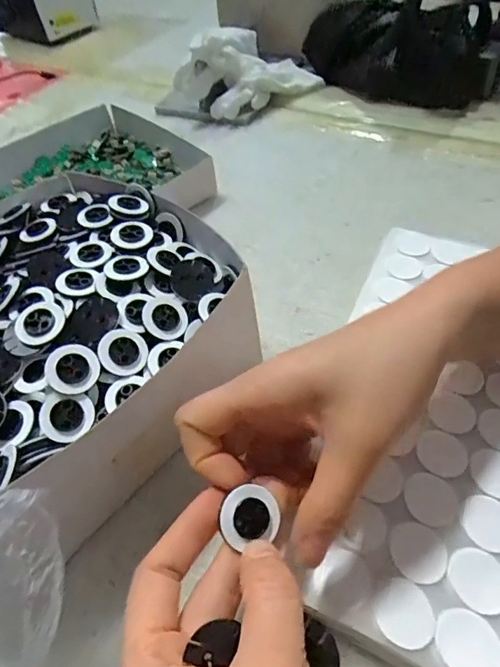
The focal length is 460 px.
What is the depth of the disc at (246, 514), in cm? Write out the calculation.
Edges: (242, 484), (241, 553)
Actual size ≈ 2.9 cm
Apparent size = √((242 − 241)² + (553 − 484)²) = 69 px
Depth = focal length × actual size / apparent size = 460 × 2.9 / 69 = 19.3 cm
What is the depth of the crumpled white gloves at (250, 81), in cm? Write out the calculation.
Edges: (183, 64), (324, 85)
Actual size ≈ 18.6 cm
Apparent size = √((324 − 183)² + (85 − 64)²) = 143 px
Depth = focal length × actual size / apparent size = 460 × 18.6 / 143 = 59.8 cm
